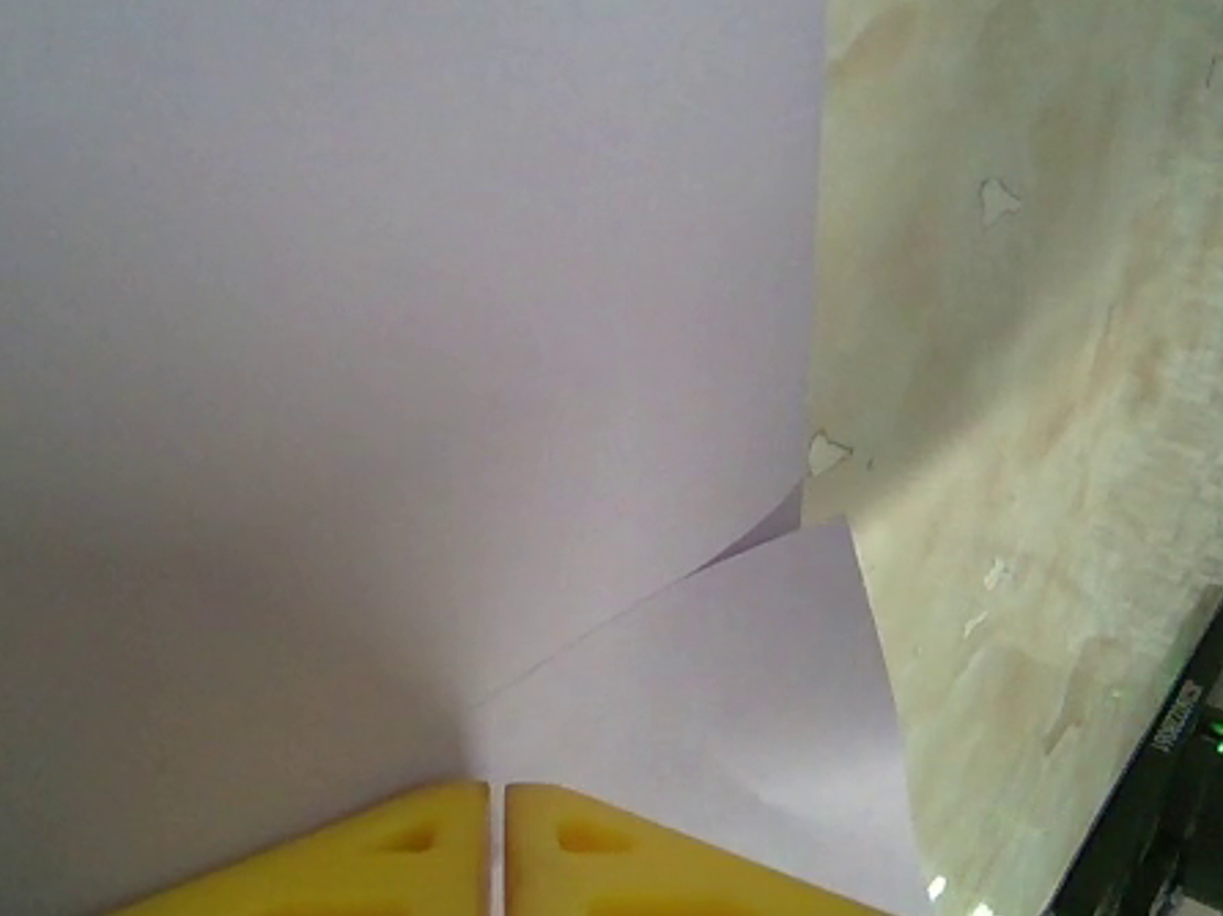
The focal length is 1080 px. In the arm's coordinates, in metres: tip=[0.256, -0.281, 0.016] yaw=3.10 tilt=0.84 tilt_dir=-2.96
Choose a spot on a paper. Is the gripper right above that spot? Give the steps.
Paper: pixel (176, 324)
Going straight down, the gripper lands at: (465, 818)
Error right in the image ≈ -0.025 m
Error up in the image ≈ 0.047 m
Image right, in the arm's axes = (cos(yaw), sin(yaw)) = (cos(3.10), sin(3.10)) = (-0.999, 0.042)
Image up, in the arm's axes = (-sin(yaw), cos(yaw)) = (-0.042, -0.999)
Move = error right · image right + error up · image up = -0.025 · (-0.999, 0.042) + 0.047 · (-0.042, -0.999) = (0.023, -0.048) m
Target = tip + move = (0.256, -0.281) + (0.023, -0.048) = (0.279, -0.329) m
Distance to move = √(0.023² + (-0.048)²) = 0.053 m
Lined up (within 0.02 m)? 0.053 ≥ 0.02, so no
